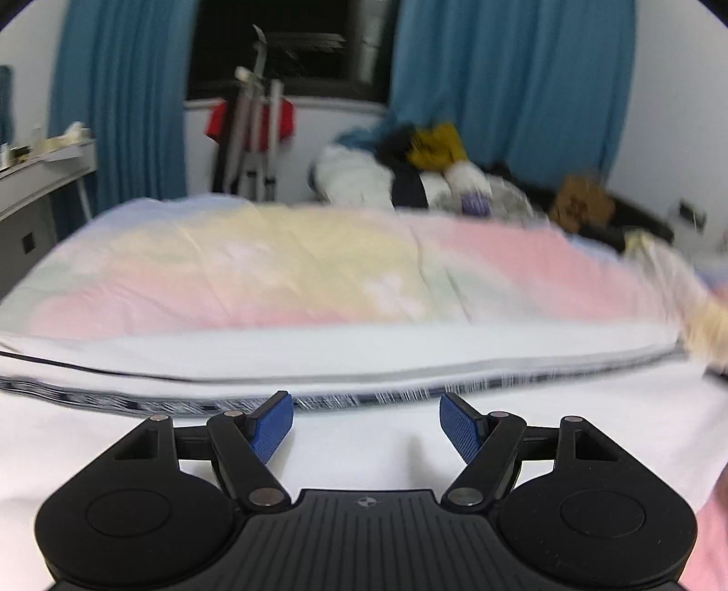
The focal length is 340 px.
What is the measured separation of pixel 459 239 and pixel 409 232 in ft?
0.281

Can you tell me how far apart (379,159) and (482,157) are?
2.181 feet

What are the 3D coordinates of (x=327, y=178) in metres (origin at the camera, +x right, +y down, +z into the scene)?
(-0.133, -0.474, 1.115)

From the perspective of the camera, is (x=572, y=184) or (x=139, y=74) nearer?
(x=139, y=74)

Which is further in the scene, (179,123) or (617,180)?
(617,180)

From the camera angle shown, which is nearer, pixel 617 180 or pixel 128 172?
pixel 128 172

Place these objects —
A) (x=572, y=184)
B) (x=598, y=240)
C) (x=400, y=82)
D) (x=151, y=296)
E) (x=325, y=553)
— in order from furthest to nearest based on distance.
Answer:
(x=572, y=184) → (x=400, y=82) → (x=598, y=240) → (x=151, y=296) → (x=325, y=553)

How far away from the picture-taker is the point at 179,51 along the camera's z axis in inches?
40.62

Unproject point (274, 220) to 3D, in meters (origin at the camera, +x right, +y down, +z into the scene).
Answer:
(-0.148, -0.152, 0.522)

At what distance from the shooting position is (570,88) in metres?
1.301

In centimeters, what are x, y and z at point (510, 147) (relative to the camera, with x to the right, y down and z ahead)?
(75.3, -86.8, 150.1)

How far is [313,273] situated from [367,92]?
56.52 inches

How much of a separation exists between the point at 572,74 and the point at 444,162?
45.04 inches

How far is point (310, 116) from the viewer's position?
4.554ft

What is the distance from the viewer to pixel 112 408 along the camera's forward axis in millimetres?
178

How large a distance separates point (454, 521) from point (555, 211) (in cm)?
185.6

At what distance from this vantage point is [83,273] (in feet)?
1.084

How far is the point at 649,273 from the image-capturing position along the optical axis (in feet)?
2.089

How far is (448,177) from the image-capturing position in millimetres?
1127

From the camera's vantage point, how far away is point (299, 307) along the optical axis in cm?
37.4

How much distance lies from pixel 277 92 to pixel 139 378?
1.264 meters

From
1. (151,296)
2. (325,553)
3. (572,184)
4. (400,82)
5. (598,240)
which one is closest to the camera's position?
(325,553)

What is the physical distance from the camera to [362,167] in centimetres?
115.4
